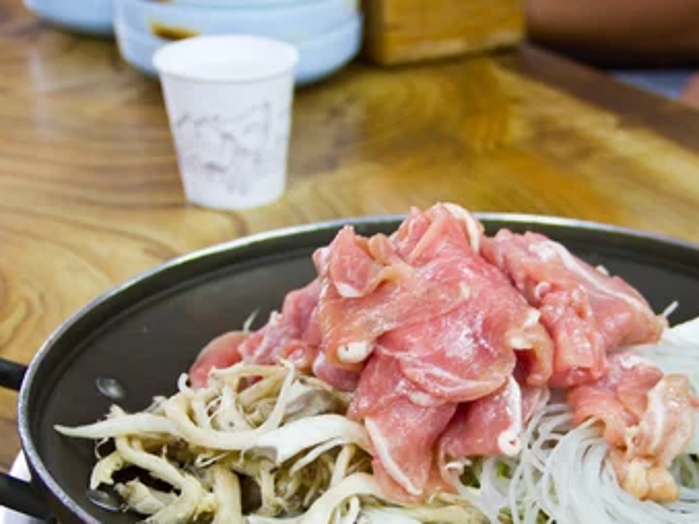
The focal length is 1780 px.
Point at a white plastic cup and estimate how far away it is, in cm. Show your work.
Pixel: (229, 116)
Endpoints: (219, 36), (240, 207)
Size in the image = √((240 - 219)² + (207 - 36)²) = 172 px
Actual size ≈ 7.8 cm
Depth = focal length × actual size / size in the image = 1780 × 7.8 / 172 = 80.7 cm
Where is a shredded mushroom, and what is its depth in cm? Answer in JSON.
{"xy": [281, 487], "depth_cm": 56.3}
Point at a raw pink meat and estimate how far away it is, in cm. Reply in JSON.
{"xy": [471, 349], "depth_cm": 55.3}
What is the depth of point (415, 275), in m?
0.561
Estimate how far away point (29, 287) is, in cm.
73.9
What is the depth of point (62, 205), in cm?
81.6
